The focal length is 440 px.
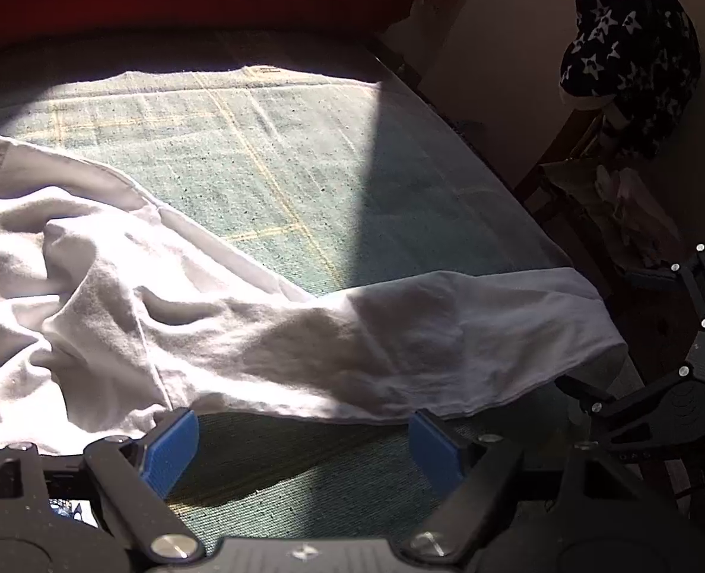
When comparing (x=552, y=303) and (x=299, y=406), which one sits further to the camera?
(x=552, y=303)

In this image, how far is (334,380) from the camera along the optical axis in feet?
0.796

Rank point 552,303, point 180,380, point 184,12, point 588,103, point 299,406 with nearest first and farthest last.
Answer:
1. point 180,380
2. point 299,406
3. point 552,303
4. point 184,12
5. point 588,103

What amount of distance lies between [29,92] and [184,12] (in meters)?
0.212

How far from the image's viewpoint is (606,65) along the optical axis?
0.720 metres

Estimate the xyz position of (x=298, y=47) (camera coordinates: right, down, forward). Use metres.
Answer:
(-0.062, -0.313, 0.518)

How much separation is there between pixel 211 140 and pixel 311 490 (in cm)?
28.2

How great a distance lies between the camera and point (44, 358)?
173mm

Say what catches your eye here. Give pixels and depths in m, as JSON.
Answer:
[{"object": "dark star-patterned cloth", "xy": [630, 54], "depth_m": 0.677}, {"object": "green plaid bed cover", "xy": [250, 161], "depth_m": 0.347}, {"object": "white long-sleeved shirt", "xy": [13, 291], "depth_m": 0.194}]

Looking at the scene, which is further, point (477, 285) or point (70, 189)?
point (477, 285)

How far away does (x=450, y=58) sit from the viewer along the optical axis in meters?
1.530

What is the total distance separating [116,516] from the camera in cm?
6.0

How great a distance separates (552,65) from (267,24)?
109.8 cm

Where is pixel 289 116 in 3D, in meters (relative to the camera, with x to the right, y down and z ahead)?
(-0.058, -0.166, 0.408)

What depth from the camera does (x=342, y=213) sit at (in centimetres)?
35.0

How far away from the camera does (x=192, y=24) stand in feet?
1.439

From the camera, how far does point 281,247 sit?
30.2cm

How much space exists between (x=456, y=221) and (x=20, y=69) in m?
0.461
